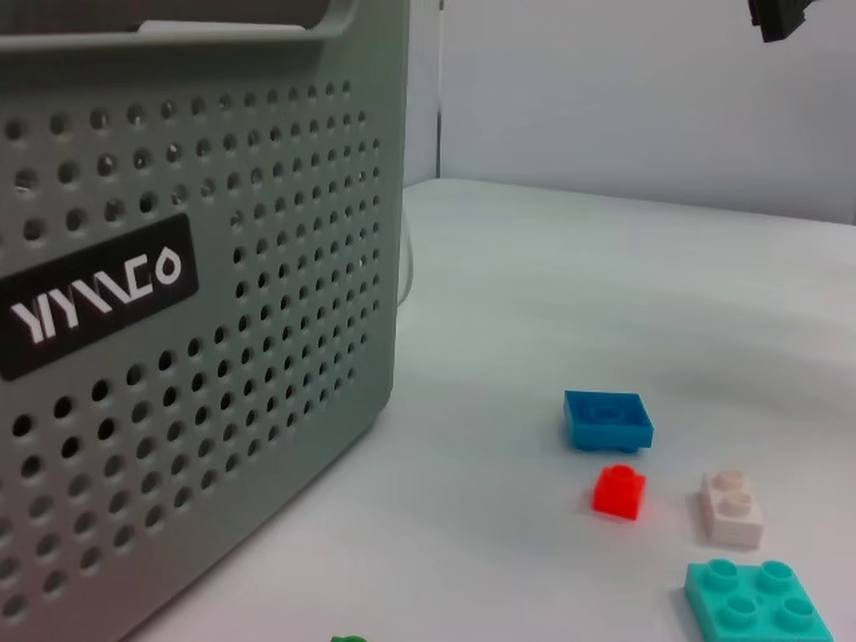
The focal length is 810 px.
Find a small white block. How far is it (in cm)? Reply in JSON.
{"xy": [729, 504], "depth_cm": 27.8}
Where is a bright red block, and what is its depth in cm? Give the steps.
Pixel: (619, 488)
Edge pixels: (613, 513), (625, 465)
Size in pixels = √((625 − 613)² + (513 − 465)²) = 49 px
Actual size ≈ 1.8 cm
Depth = focal length × actual size / size in pixels = 810 × 1.8 / 49 = 29.8 cm
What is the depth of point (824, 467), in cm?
32.4
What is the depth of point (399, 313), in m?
0.48
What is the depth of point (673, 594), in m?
0.25
